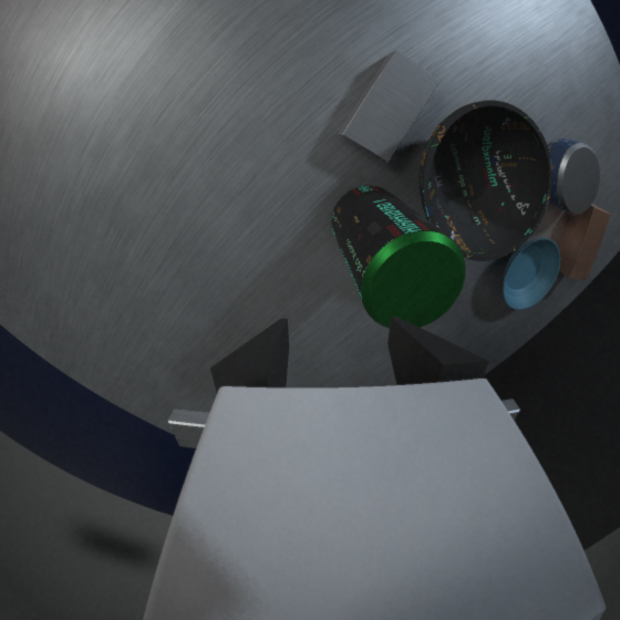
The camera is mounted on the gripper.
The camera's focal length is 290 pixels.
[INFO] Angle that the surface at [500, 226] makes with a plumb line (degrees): 32
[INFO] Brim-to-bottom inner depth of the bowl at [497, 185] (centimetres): 5.1
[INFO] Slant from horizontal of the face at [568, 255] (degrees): 90
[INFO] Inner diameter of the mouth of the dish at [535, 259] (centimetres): 9.6
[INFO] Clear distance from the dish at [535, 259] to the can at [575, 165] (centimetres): 3.7
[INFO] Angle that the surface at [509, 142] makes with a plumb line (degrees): 37
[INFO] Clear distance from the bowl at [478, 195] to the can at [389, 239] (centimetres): 0.5
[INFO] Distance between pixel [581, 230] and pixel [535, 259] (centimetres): 7.7
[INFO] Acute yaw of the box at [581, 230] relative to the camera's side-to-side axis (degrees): 88
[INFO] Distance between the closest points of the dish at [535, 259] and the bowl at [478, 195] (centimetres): 4.9
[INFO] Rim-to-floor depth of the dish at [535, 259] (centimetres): 2.0
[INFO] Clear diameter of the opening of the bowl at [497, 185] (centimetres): 12.7
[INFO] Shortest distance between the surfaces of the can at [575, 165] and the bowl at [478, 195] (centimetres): 4.4
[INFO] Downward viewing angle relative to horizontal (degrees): 54
